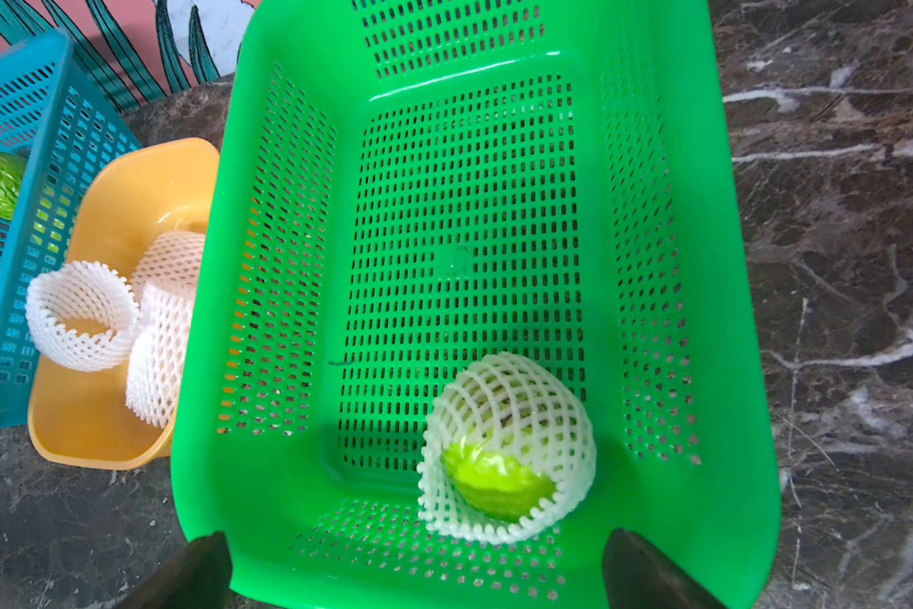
> How far would the fingers have to move in a straight line to touch the green basket @ (x=474, y=194), in cm?
25.0 cm from the fingertips.
